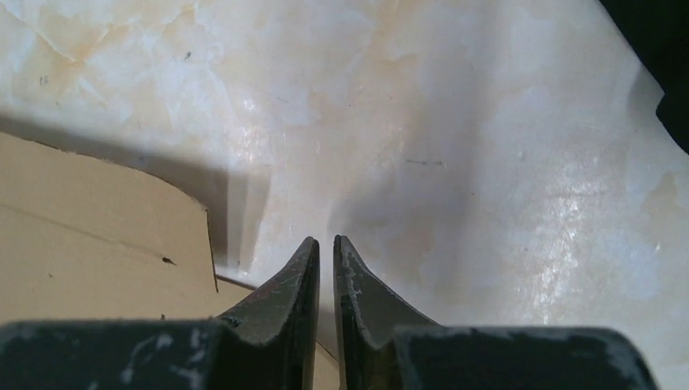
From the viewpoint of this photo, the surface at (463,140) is 14 centimeters away.
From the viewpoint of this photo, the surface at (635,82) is 12 centimeters away.
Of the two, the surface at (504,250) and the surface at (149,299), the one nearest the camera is the surface at (504,250).
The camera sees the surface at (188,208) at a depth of 17 centimeters.
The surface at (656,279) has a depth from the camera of 13 centimeters.
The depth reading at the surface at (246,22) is 15 centimeters.
